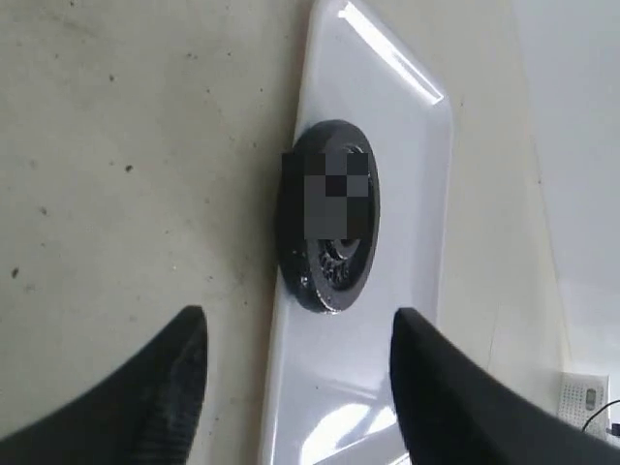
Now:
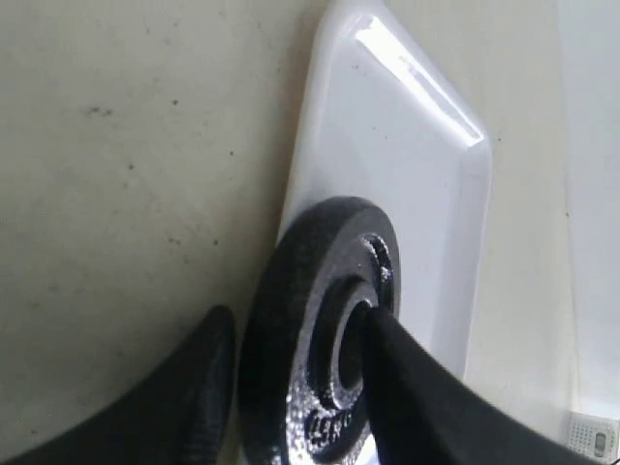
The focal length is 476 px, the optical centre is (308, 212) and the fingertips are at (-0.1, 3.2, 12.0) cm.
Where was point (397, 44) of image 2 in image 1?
[368, 21]
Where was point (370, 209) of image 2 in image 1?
[350, 127]
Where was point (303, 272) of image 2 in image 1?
[308, 163]
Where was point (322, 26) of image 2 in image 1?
[314, 7]
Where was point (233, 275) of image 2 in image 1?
[266, 168]
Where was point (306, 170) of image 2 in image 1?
[308, 102]
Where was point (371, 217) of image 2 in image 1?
[351, 132]
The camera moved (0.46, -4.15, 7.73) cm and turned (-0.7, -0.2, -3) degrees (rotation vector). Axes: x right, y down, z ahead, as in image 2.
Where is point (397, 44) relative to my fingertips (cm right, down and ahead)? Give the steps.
In image 1: (368, 21)
Lens distortion: small
Corrected for the turn = (368, 21) rotated by (0.7, 0.2, 3) degrees = (380, 18)
Shift in y = 18 - 44 = -26 px
Pixels from centre = 18 - 212 = -194 px
Depth = (focal length * move down - pixels from centre * move ahead) / shift = (476 * (-4.15) - (-194) * 7.73) / (-26) = (-1975.4 - (-1499.62)) / (-26) = -475.78 / (-26) = 18.3 cm
Right of the camera = (x - centre x) * depth / focal length = (397 - 308) * 18.3 / 476 = 3.4 cm
Down from the camera = (y - centre y) * depth / focal length = (44 - 212) * 18.3 / 476 = -6.5 cm
Offset = (right, down, depth) - fingertips = (3.4, -6.5, 18.3) - (-0.1, 3.2, 12.0) = (3.5, -9.7, 6.3) cm
Between the fingers? no
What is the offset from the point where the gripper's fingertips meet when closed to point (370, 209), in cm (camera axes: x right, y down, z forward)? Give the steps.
In image 1: (350, 127)
Lens distortion: small
Corrected for the turn = (350, 127) rotated by (0.7, 0.2, 3) degrees = (356, 123)
Shift in y = 123 - 209 = -86 px
Pixels from centre = 123 - 212 = -89 px
Depth = (focal length * move down - pixels from centre * move ahead) / shift = (476 * (-4.15) - (-89) * 7.73) / (-86) = (-1975.4 - (-687.97)) / (-86) = -1287.43 / (-86) = 15.0 cm
Right of the camera = (x - centre x) * depth / focal length = (370 - 308) * 15.0 / 476 = 2.0 cm
Down from the camera = (y - centre y) * depth / focal length = (209 - 212) * 15.0 / 476 = -0.1 cm
Offset = (right, down, depth) - fingertips = (2.0, -0.1, 15.0) - (-0.1, 3.2, 12.0) = (2.1, -3.3, 3.0) cm
Between the fingers? no
